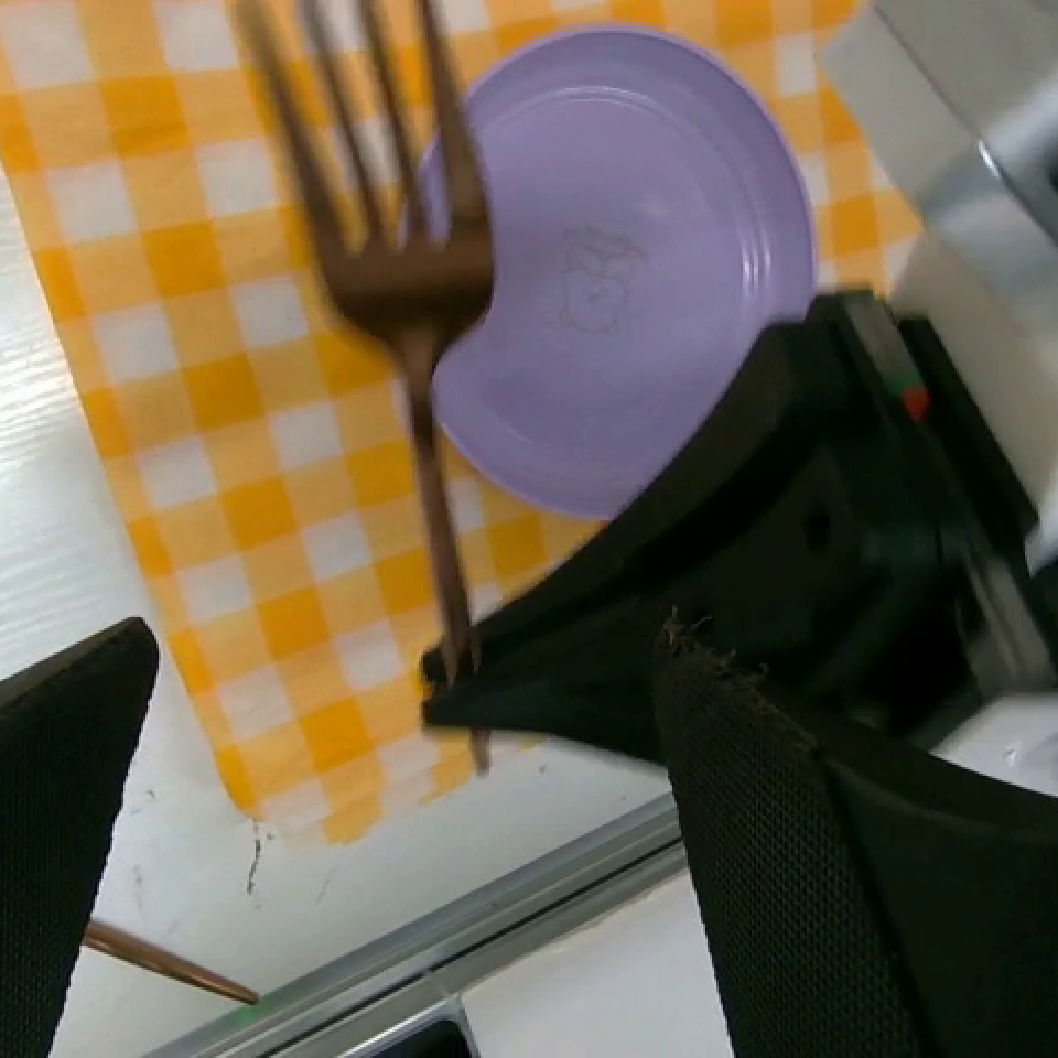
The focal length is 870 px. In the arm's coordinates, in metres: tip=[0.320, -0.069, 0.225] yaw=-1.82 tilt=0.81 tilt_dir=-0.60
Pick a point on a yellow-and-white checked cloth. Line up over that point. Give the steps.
Yellow-and-white checked cloth: at (243, 419)
Spot straight below the gripper: (245, 513)
Offset right in the picture ≈ 0.000 m
Offset up in the picture ≈ 0.037 m
Picture right, in the arm's axes = (cos(yaw), sin(yaw)) = (cos(-1.82), sin(-1.82)) = (-0.247, -0.969)
Picture up, in the arm's axes = (-sin(yaw), cos(yaw)) = (0.969, -0.247)
Move = offset right × picture right + offset up × picture up = 0.000 × (-0.247, -0.969) + 0.037 × (0.969, -0.247) = (0.036, -0.009) m
Target = tip + move = (0.320, -0.069) + (0.036, -0.009) = (0.356, -0.078) m
Length of the move = √(0.036² + (-0.009)²) = 0.037 m
Lined up before moving (within 0.02 m)? 0.037 ≥ 0.02, so no
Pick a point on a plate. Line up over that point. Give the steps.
Plate: at (649, 199)
Spot straight below the gripper: (245, 513)
Offset right in the picture ≈ 0.176 m
Offset up in the picture ≈ 0.133 m
Picture right, in the arm's axes = (cos(yaw), sin(yaw)) = (cos(-1.82), sin(-1.82)) = (-0.247, -0.969)
Picture up, in the arm's axes = (-sin(yaw), cos(yaw)) = (0.969, -0.247)
Move = offset right × picture right + offset up × picture up = 0.176 × (-0.247, -0.969) + 0.133 × (0.969, -0.247) = (0.085, -0.203) m
Target = tip + move = (0.320, -0.069) + (0.085, -0.203) = (0.405, -0.272) m
Length of the move = √(0.085² + (-0.203)²) = 0.220 m
Lined up before moving (within 0.02 m)? 0.220 ≥ 0.02, so no
